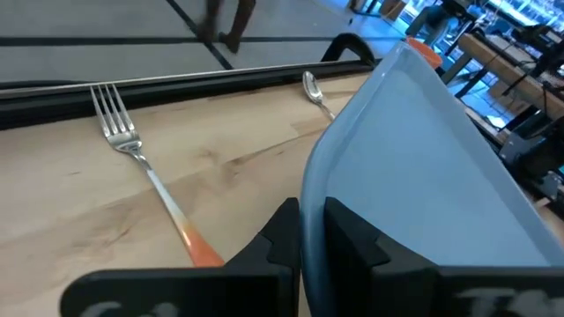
**Which is more close to camera, the spoon at (314,88) or the surface at (13,57)?**
the spoon at (314,88)

**please estimate depth for the surface at (551,99)
I need it in inches. Round it.**
57 inches

**How far apart are the fork at (132,151) and the spoon at (314,88) in real space, point to point? I need it in inches. Round it.**
11 inches

**Could you work out the distance between the surface at (52,193) and the surface at (417,121)? I need it in inches. Round it.**
11 inches

**Hey, which is nearer the camera, the surface at (165,157) or the surface at (333,282)?**
the surface at (333,282)

**Please estimate how far the surface at (165,157) lies from the surface at (333,282). I need it in inches. Round it.**
9 inches

**Could you figure out which of the fork at (132,151) and the surface at (52,193) is farther away?**
the fork at (132,151)

**Depth reading at the surface at (85,136)? I need it in inches. Round it.**
10 inches

